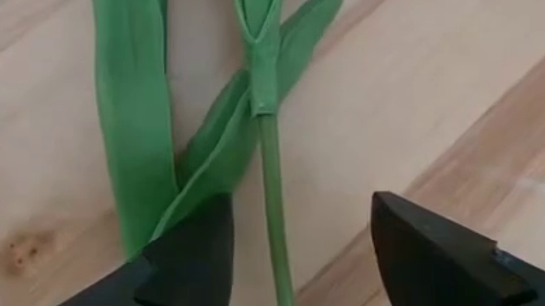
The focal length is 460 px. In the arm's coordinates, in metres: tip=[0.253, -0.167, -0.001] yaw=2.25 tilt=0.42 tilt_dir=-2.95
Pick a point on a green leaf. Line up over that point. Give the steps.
Green leaf: pixel (131, 79)
Spot straight below the gripper: (289, 211)
Gap right in the image ≈ -0.039 m
Gap up in the image ≈ 0.033 m
Image right, in the arm's axes = (cos(yaw), sin(yaw)) = (cos(2.25), sin(2.25)) = (-0.628, 0.778)
Image up, in the arm's axes = (-sin(yaw), cos(yaw)) = (-0.778, -0.628)
Move = gap right · image right + gap up · image up = -0.039 · (-0.628, 0.778) + 0.033 · (-0.778, -0.628) = (-0.001, -0.051) m
Target = tip + move = (0.253, -0.167) + (-0.001, -0.051) = (0.252, -0.218) m
Length of the move = √((-0.001)² + (-0.051)²) = 0.051 m
Lined up before the move (within 0.02 m)? 0.051 ≥ 0.02, so no
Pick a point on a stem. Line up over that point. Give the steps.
Stem: pixel (268, 127)
Spot straight below the gripper: (289, 211)
Gap right in the image ≈ -0.007 m
Gap up in the image ≈ 0.022 m
Image right, in the arm's axes = (cos(yaw), sin(yaw)) = (cos(2.25), sin(2.25)) = (-0.628, 0.778)
Image up, in the arm's axes = (-sin(yaw), cos(yaw)) = (-0.778, -0.628)
Move = gap right · image right + gap up · image up = -0.007 · (-0.628, 0.778) + 0.022 · (-0.778, -0.628) = (-0.013, -0.019) m
Target = tip + move = (0.253, -0.167) + (-0.013, -0.019) = (0.240, -0.186) m
Length of the move = √((-0.013)² + (-0.019)²) = 0.023 m
Lined up before the move (within 0.02 m)? 0.023 ≥ 0.02, so no
